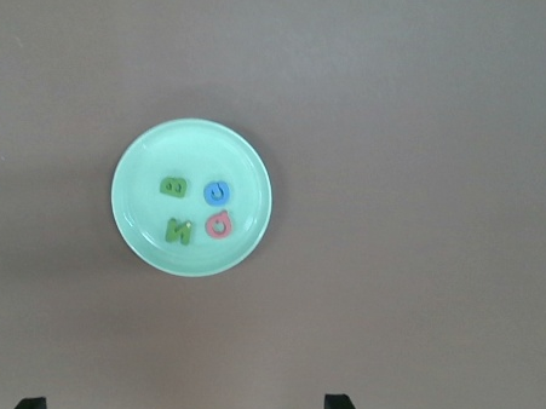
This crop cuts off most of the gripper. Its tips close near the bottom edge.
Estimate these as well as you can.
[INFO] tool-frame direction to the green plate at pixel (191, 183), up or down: up
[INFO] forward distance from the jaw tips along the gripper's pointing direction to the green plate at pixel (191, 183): 44.4 cm
